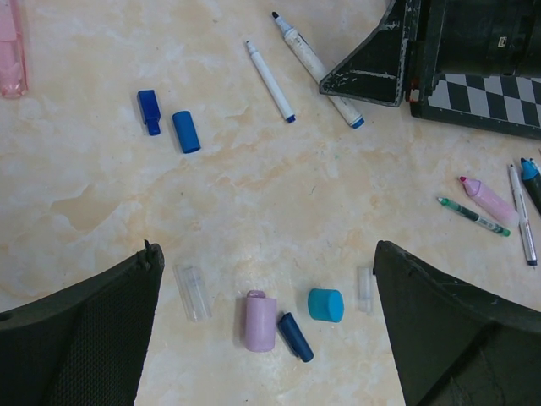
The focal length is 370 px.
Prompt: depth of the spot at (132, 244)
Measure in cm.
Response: 26.4

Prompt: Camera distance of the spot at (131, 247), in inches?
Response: 10.4

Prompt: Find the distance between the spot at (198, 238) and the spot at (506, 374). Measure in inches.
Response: 9.5

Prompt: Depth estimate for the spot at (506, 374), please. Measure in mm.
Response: 65

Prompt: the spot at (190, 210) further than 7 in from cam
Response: Yes

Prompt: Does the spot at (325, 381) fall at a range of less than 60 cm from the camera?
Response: Yes

